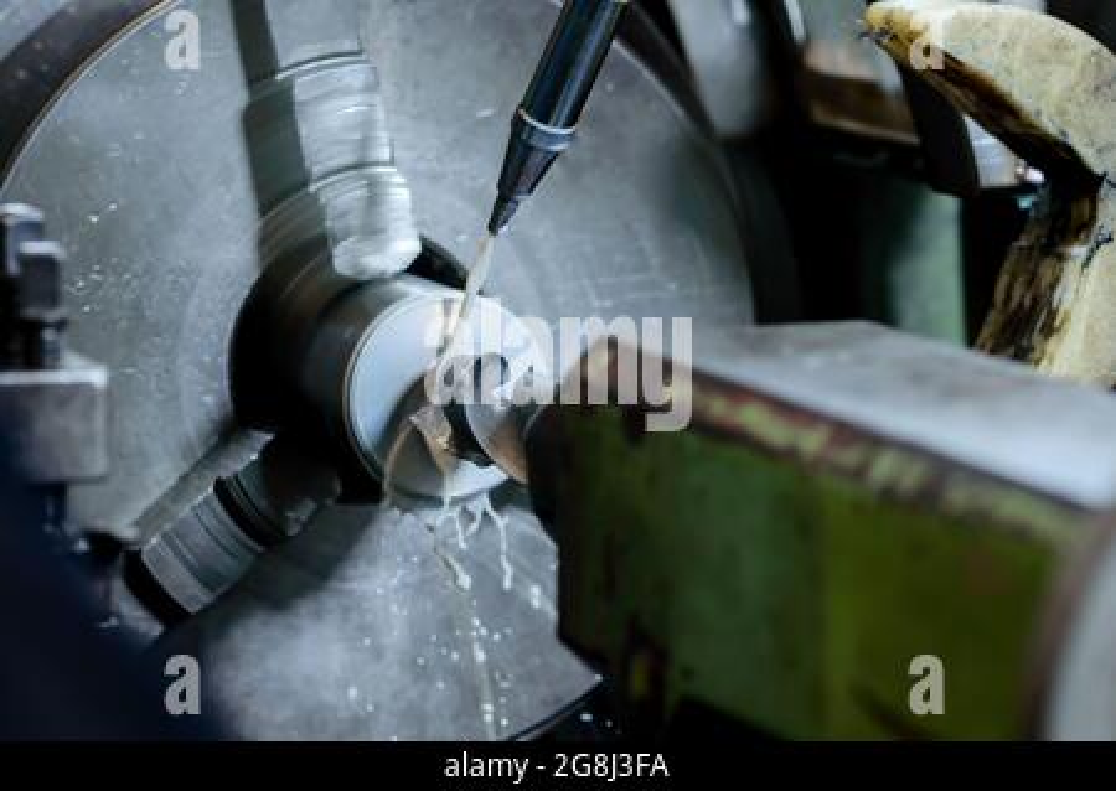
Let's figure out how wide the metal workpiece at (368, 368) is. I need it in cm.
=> 9.0 centimetres
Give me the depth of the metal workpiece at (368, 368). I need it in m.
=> 1.326 metres
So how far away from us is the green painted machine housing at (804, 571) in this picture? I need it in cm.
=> 99.8 centimetres
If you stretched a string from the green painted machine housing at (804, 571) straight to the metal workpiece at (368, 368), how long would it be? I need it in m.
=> 0.382 metres
